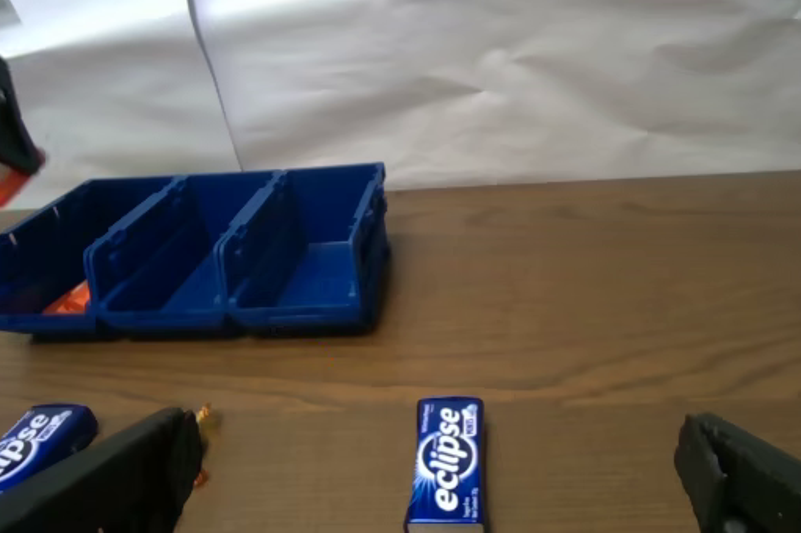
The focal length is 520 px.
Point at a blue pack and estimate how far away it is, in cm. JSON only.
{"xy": [449, 485], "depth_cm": 24.3}
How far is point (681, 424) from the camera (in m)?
0.301
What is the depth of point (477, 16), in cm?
51.4
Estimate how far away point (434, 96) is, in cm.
55.8
